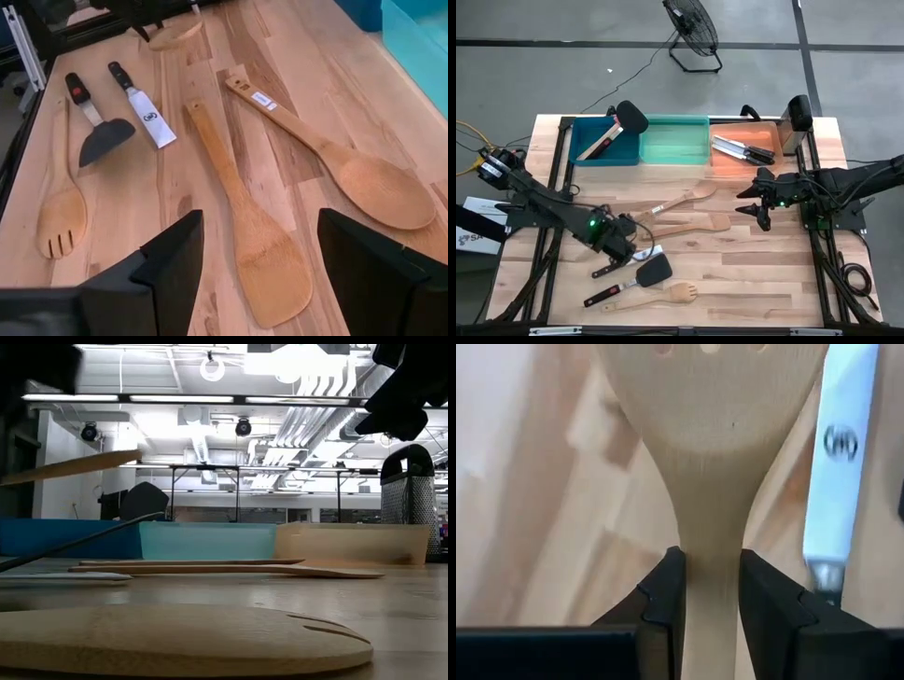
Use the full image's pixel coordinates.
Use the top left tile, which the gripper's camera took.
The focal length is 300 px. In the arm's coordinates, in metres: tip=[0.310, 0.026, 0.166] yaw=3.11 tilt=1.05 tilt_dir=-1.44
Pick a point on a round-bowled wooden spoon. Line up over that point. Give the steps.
Round-bowled wooden spoon: at (344, 158)
Spot straight below the gripper: (310, 321)
Offset right in the picture: about 0.057 m
Offset up in the picture: about 0.149 m
Picture right, in the arm's axes = (cos(yaw), sin(yaw)) = (cos(3.11), sin(3.11)) = (-1.000, 0.032)
Picture up, in the arm's axes = (-sin(yaw), cos(yaw)) = (-0.032, -1.000)
Move = offset right * picture right + offset up * picture up = 0.057 * (-1.000, 0.032) + 0.149 * (-0.032, -1.000) = (-0.062, -0.147) m
Target = tip + move = (0.310, 0.026) + (-0.062, -0.147) = (0.248, -0.121) m
Distance to move = sqrt((-0.062)^2 + (-0.147)^2) = 0.160 m
Lined up before moving (within 0.02 m)? 0.160 >= 0.02, so no
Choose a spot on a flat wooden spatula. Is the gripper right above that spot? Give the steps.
Flat wooden spatula: at (245, 219)
Spot straight below the gripper: (310, 321)
Offset right in the picture: about -0.050 m
Offset up in the picture: about 0.096 m
Picture right, in the arm's axes = (cos(yaw), sin(yaw)) = (cos(3.11), sin(3.11)) = (-1.000, 0.032)
Picture up, in the arm's axes = (-sin(yaw), cos(yaw)) = (-0.032, -1.000)
Move = offset right * picture right + offset up * picture up = -0.050 * (-1.000, 0.032) + 0.096 * (-0.032, -1.000) = (0.047, -0.098) m
Target = tip + move = (0.310, 0.026) + (0.047, -0.098) = (0.357, -0.072) m
Distance to move = sqrt(0.047^2 + (-0.098)^2) = 0.109 m
Lined up (within 0.02 m)? 0.109 >= 0.02, so no
